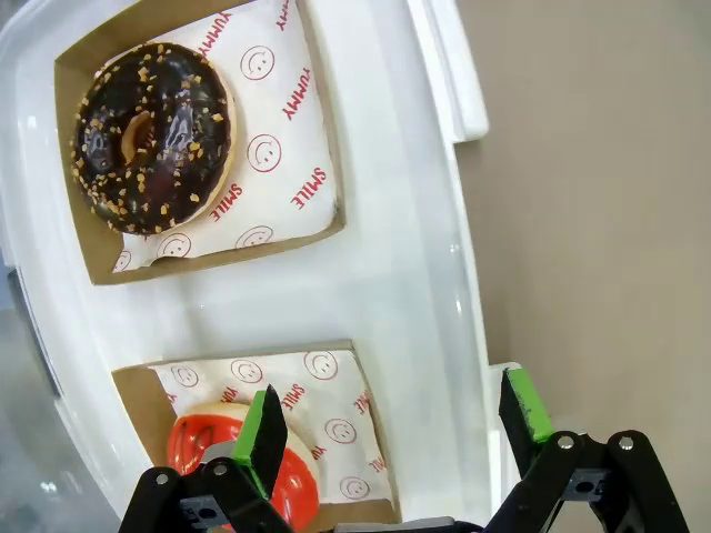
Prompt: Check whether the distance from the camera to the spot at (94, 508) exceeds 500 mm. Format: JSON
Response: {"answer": false}

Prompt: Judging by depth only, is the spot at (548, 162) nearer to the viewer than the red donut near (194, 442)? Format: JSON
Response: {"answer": true}

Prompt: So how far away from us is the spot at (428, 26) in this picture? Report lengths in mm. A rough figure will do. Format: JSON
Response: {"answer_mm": 138}

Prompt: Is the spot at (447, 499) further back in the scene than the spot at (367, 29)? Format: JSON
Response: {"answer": true}

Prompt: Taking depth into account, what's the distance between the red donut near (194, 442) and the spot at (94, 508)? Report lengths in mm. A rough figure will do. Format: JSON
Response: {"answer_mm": 206}

